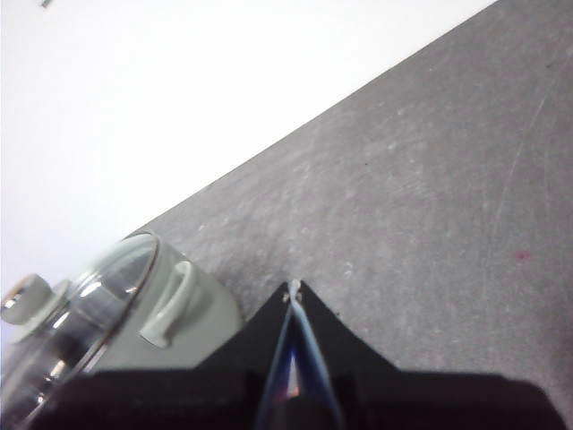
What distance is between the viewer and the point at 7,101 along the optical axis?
869mm

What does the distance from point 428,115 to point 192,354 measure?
40.1 cm

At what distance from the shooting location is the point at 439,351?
28.2 cm

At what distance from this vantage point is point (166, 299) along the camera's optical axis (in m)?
0.34

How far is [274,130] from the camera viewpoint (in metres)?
0.84

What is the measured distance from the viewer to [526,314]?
0.854 feet

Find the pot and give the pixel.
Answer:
(108, 313)

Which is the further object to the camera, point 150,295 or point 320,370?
point 150,295

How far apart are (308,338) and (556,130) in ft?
1.19

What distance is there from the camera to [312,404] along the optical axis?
0.08 metres

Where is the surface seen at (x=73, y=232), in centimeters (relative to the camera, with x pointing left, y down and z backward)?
(59.6, 5.1, -110.0)

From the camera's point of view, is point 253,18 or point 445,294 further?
point 253,18

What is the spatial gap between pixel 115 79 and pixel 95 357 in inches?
26.68

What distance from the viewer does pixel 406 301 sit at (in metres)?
0.33

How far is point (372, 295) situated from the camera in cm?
35.9

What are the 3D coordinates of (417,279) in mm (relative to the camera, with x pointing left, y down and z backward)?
(-104, 55, -339)

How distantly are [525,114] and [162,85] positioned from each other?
0.66 metres
